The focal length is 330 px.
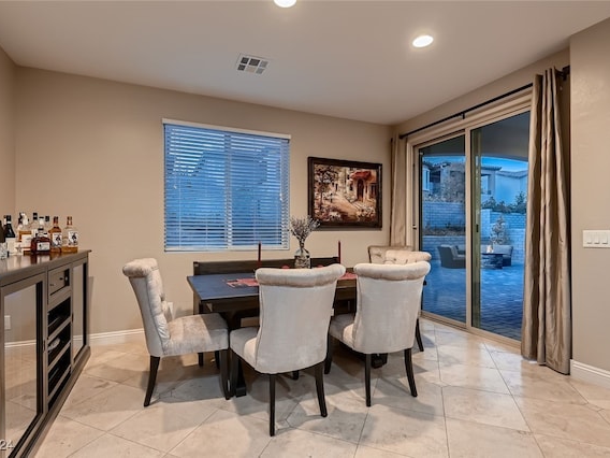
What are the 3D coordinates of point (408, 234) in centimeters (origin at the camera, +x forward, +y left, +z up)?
(455, -140, -8)

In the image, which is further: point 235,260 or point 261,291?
point 235,260

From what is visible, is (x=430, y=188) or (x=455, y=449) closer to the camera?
(x=455, y=449)

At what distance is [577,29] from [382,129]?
239 cm

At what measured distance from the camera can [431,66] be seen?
304 centimetres

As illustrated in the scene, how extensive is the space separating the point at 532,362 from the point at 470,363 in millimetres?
517

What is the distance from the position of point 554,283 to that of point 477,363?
35.6 inches

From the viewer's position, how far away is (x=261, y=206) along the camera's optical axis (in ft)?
12.9

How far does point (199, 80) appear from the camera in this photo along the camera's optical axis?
3244 millimetres

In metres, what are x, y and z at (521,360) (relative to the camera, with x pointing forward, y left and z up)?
(2.92, -1.85, -1.13)

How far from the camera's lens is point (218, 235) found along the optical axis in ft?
12.2

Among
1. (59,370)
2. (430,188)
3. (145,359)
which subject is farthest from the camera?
(430,188)

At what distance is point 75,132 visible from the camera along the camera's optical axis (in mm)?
3114

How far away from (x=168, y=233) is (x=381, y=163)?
2947 millimetres

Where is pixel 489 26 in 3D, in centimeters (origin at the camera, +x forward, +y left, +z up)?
(246, -134, 147)

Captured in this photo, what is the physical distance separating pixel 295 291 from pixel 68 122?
113 inches

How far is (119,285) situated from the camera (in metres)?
3.27

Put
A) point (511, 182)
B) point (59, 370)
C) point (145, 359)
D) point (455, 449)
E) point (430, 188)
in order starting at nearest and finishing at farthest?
point (455, 449), point (59, 370), point (145, 359), point (511, 182), point (430, 188)

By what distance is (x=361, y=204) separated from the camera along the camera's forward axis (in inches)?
178

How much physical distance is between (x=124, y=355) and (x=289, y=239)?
6.80 feet

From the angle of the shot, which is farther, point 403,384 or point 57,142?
point 57,142

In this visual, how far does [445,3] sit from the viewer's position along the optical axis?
7.24 ft

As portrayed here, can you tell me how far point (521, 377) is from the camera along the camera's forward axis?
8.49 feet
